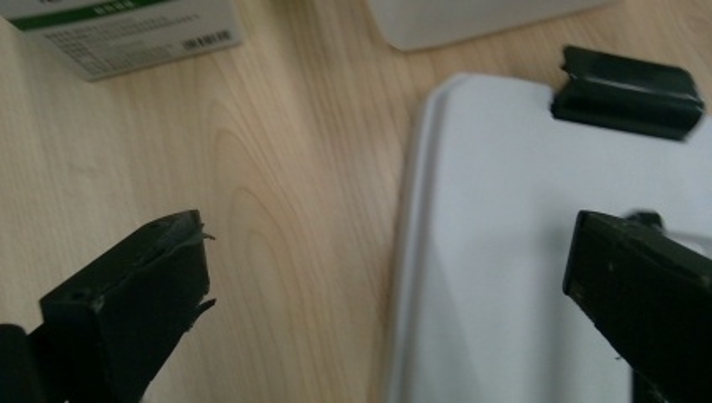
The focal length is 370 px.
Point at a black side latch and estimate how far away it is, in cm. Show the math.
Location: (623, 94)
Edges: (623, 130), (637, 61)
Apparent span = √((637 - 623)² + (130 - 61)²) = 70 px
Real span ≈ 3.3 cm
Distance from the camera = focal length · real span / apparent span = 370 · 3.3 / 70 = 17.4 cm
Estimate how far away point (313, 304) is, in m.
0.167
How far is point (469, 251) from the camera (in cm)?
15.4
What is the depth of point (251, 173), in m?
0.173
